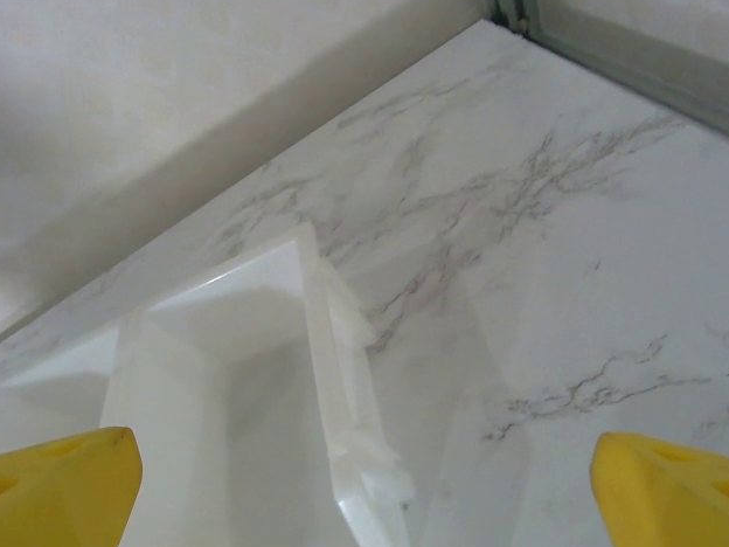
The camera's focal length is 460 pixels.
What's the camera's distance to pixel <172, 249>?
a: 44.5 centimeters b: 66.9 centimeters
a
what is distance of pixel <291, 253> to the camera
a: 12.0 centimeters b: 25.0 centimeters c: 52.1 centimeters
b
Tell me whether pixel <657, 451> is closer to the camera than pixel <237, 237>.
a: Yes b: No
a
Is distance camera to pixel <209, 67> smaller than 70 centimeters?
a: No b: Yes
b
